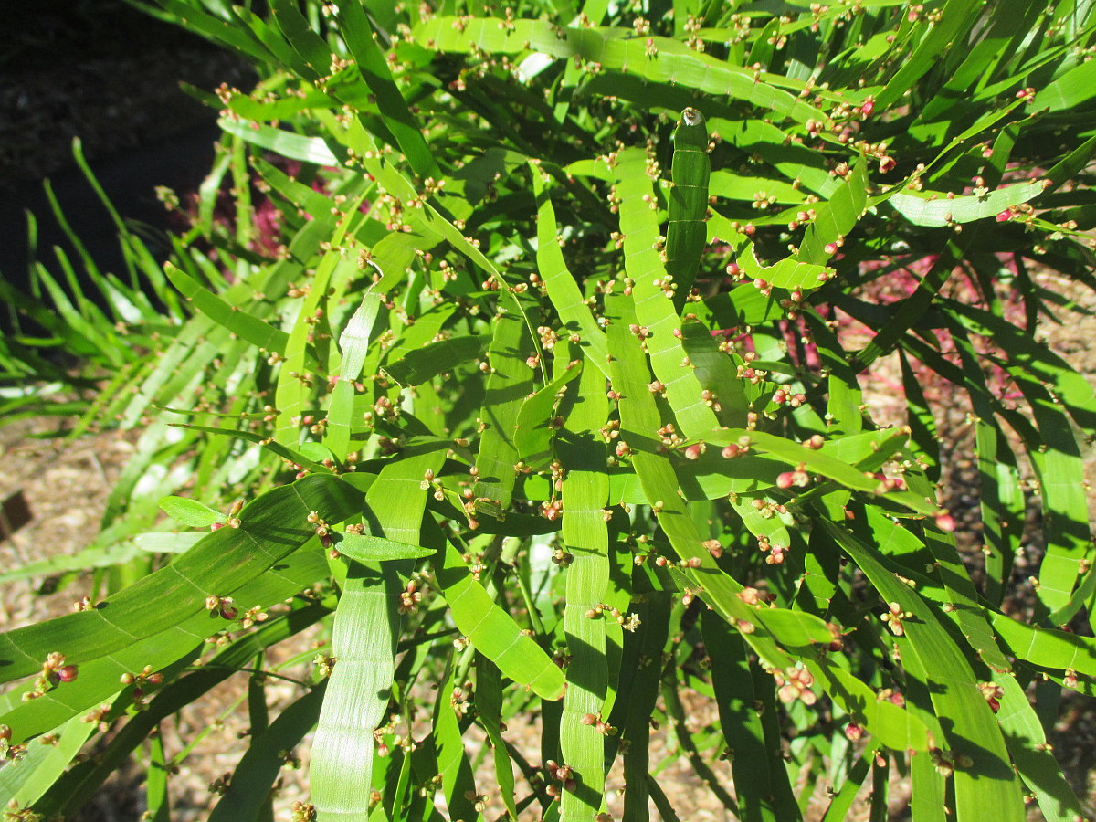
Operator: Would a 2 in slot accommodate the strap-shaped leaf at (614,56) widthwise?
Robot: Yes
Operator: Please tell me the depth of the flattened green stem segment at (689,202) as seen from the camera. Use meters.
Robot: 0.37
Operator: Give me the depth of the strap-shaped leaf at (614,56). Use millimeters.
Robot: 422
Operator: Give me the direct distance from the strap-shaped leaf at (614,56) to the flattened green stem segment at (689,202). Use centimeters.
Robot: 10
